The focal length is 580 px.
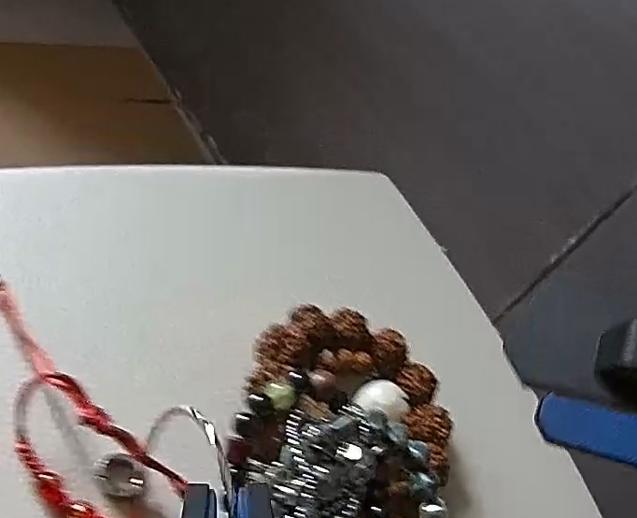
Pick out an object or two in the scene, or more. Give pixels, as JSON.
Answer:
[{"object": "thin silver bangle", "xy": [191, 427]}]

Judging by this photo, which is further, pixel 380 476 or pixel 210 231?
pixel 210 231

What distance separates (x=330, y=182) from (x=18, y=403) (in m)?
0.20

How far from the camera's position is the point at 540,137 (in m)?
0.62

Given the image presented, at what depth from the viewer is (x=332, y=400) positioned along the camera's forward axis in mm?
191

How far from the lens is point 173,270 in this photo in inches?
8.27

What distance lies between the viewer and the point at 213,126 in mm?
1073

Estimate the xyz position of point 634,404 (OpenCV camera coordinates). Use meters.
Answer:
(0.061, 0.024, 0.094)

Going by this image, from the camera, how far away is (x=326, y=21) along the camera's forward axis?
846 millimetres

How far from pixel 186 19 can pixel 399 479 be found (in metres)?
1.15

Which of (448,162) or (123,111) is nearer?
(448,162)

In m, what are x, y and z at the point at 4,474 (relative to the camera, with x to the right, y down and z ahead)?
(-0.083, 0.056, 0.128)

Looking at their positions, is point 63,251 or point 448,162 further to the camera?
point 448,162

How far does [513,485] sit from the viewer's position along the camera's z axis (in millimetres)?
226

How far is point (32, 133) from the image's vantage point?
88.4cm

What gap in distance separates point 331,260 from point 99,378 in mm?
127

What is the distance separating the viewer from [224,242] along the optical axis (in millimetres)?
235

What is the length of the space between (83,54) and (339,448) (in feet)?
3.97
